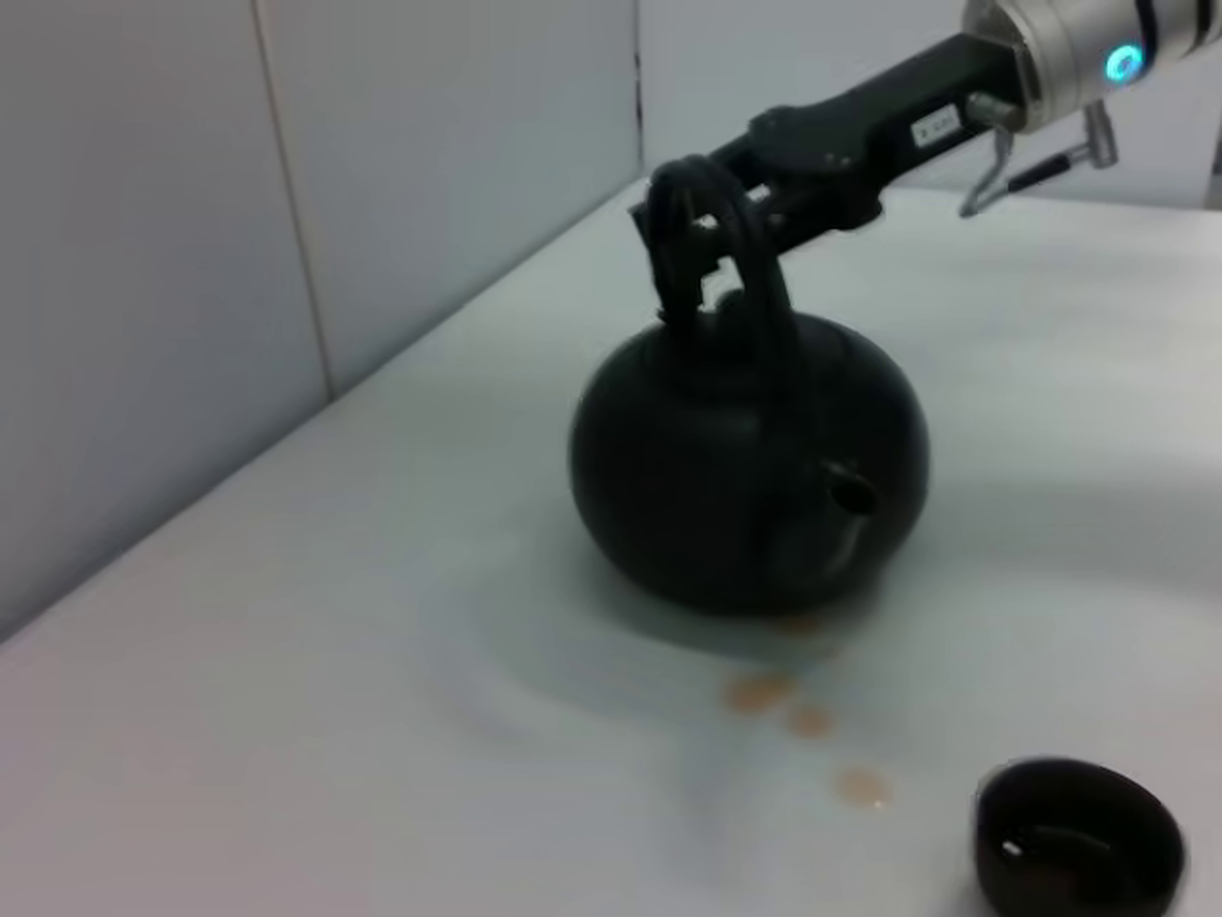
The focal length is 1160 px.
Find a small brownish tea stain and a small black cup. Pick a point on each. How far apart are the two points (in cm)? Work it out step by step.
Small brownish tea stain: at (753, 696), depth ≈ 39.0 cm
Small black cup: at (1075, 841), depth ≈ 31.8 cm
Difference across the image ≈ 8.1 cm
Depth difference = 39.0 - 31.8 = 7.2 cm
Straight-line distance = sqrt(difference across the image^2 + depth difference^2) = sqrt(8.1^2 + 7.2^2) = 10.8 cm
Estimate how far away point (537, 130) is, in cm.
75.8
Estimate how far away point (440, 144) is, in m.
0.66
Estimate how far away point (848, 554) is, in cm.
37.7
